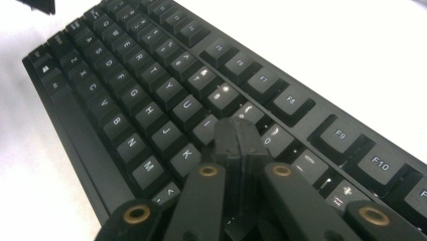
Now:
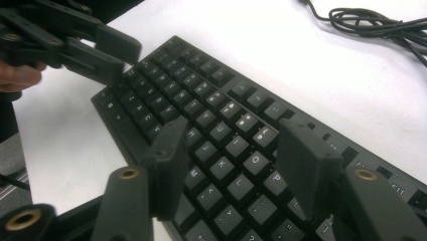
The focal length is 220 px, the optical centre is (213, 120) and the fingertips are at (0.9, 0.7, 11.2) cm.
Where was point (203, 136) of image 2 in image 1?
[165, 114]
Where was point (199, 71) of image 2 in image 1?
[165, 25]
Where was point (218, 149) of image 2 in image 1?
[183, 132]
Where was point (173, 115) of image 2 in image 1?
[127, 84]
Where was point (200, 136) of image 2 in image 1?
[161, 113]
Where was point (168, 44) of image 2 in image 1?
out of view
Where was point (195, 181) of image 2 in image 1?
[150, 177]
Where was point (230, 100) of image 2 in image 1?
[202, 65]
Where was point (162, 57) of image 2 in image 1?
[117, 5]
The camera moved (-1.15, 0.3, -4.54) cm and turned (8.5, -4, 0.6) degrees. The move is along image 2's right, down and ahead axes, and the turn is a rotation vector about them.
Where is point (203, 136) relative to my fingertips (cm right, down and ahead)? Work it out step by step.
In image 1: (165, 114)
Lens distortion: small
Without the rotation = (165, 114) rotated by (-8.5, 4, -0.6) degrees = (181, 147)
Parallax in x = 181 - 203 = -22 px
Pixels from centre = 181 - 213 = -32 px
Depth = (focal length * move right - pixels from centre * move ahead) / parallax = (220 * (-1.15) - (-32) * (-4.54)) / (-22) = (-253 - 145.28) / (-22) = -398.28 / (-22) = 18.1 cm
Right of the camera = (x - centre x) * depth / focal length = (203 - 213) * 18.1 / 220 = -0.8 cm
Down from the camera = (y - centre y) * depth / focal length = (136 - 120) * 18.1 / 220 = 1.3 cm
Offset = (right, down, depth) - fingertips = (-0.8, 1.3, 18.1) - (0.9, 0.7, 11.2) = (-1.7, 0.6, 6.9) cm
Between the fingers? no
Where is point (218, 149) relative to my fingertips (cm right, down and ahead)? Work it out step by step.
In image 1: (183, 132)
Lens distortion: small
Without the rotation = (183, 132) rotated by (-8.5, 4, -0.6) degrees = (198, 165)
Parallax in x = 198 - 218 = -20 px
Pixels from centre = 198 - 213 = -15 px
Depth = (focal length * move right - pixels from centre * move ahead) / parallax = (220 * (-1.15) - (-15) * (-4.54)) / (-20) = (-253 - 68.1) / (-20) = -321.1 / (-20) = 16.1 cm
Right of the camera = (x - centre x) * depth / focal length = (218 - 213) * 16.1 / 220 = 0.4 cm
Down from the camera = (y - centre y) * depth / focal length = (149 - 120) * 16.1 / 220 = 2.1 cm
Offset = (right, down, depth) - fingertips = (0.4, 2.1, 16.1) - (0.9, 0.7, 11.2) = (-0.5, 1.4, 4.9) cm
Between the fingers? no
